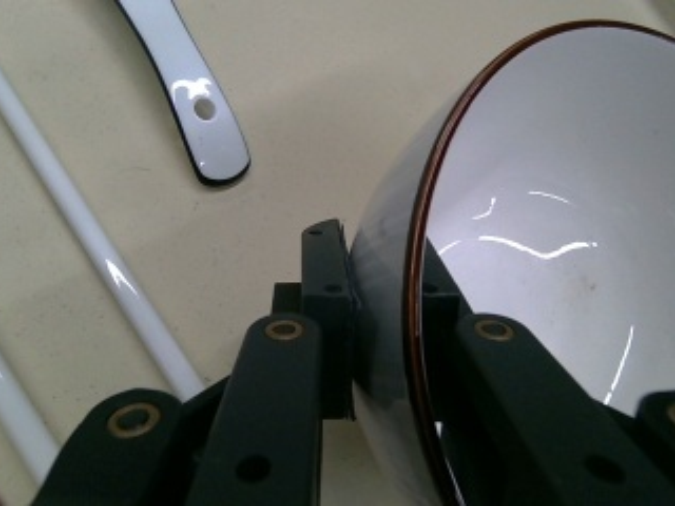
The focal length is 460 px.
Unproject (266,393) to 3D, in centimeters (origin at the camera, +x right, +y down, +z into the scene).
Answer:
(-0.9, 1.8, 6.0)

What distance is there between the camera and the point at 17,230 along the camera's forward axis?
0.11 m

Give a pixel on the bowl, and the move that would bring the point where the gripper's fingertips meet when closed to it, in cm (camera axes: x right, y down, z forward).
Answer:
[604,211], offset (8.6, -1.6, 4.7)

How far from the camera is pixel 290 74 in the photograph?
156 mm

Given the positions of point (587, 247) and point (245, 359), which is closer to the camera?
point (245, 359)

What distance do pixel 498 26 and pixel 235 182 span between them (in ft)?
0.50

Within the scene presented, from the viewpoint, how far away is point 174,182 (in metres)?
0.13

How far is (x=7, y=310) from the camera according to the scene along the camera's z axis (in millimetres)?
102

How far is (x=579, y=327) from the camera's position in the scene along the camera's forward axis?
16.2 cm

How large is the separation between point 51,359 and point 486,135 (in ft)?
0.42

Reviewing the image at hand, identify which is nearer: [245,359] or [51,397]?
[245,359]

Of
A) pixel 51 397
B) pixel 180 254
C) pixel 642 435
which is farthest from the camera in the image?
pixel 180 254

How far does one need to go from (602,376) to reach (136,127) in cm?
17.1

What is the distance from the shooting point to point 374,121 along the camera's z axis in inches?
6.50

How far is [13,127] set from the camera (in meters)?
0.11

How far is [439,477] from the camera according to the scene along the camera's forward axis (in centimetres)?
7.0

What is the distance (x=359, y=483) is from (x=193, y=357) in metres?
0.06

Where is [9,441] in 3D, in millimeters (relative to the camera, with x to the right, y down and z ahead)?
(-71, 41, 95)
